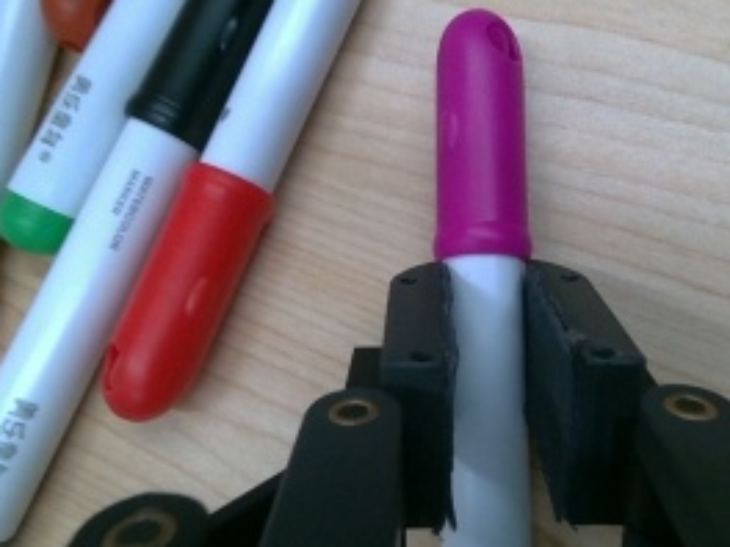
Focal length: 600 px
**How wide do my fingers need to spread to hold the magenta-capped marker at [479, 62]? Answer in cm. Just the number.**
1.3

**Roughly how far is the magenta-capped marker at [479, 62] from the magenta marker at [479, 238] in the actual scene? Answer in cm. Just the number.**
2.7

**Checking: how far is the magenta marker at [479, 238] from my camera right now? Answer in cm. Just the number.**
8.7

